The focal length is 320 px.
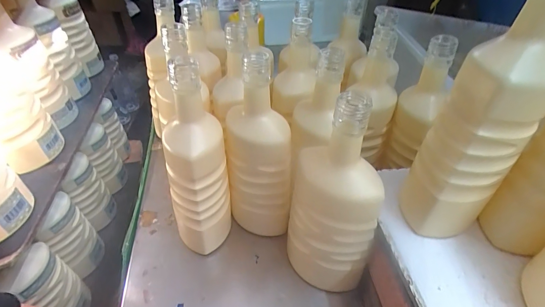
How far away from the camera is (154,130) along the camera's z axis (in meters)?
0.60

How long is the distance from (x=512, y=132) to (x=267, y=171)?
240mm

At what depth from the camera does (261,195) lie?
0.41m

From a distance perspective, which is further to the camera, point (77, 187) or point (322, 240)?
point (77, 187)

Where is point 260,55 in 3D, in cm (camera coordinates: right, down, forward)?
(-1.3, -10.4, 33.9)

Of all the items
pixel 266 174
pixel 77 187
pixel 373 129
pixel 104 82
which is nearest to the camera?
pixel 266 174

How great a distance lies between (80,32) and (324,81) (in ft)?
1.85

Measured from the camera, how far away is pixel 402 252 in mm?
314

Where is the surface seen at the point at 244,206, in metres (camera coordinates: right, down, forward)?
(-0.038, 0.073, 0.437)

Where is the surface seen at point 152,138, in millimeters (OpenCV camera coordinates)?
(-225, -28, 598)

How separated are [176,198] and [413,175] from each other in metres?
0.27

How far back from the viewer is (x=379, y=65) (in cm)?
41.8

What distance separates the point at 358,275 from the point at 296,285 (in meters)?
0.08

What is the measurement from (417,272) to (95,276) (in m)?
0.63

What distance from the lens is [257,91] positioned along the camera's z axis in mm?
343

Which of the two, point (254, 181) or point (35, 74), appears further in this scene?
point (35, 74)

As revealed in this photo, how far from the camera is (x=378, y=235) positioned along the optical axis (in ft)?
1.11

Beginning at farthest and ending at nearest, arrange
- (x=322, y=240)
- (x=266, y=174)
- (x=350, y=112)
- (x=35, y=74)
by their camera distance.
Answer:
1. (x=35, y=74)
2. (x=266, y=174)
3. (x=322, y=240)
4. (x=350, y=112)

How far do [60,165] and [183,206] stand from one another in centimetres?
28.7

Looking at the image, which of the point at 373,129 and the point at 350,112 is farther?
the point at 373,129

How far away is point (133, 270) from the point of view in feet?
1.37

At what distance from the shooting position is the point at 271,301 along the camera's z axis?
395 millimetres

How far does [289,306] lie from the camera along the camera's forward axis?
15.34 inches
